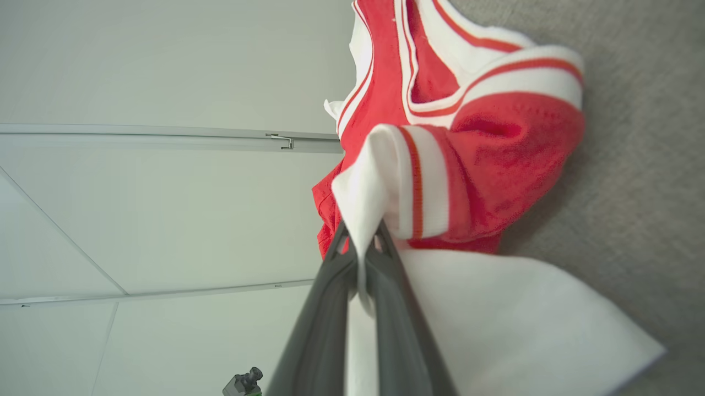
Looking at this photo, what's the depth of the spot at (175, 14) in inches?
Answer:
18.3 inches
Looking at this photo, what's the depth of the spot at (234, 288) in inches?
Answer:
46.6 inches
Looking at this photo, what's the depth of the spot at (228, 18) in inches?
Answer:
19.4 inches
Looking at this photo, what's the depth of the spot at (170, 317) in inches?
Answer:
41.0 inches
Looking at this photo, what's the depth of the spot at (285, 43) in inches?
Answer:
21.7 inches
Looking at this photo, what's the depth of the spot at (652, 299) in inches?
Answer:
3.2 inches
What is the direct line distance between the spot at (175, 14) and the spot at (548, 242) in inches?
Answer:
25.0 inches
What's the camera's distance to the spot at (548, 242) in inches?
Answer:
4.2 inches
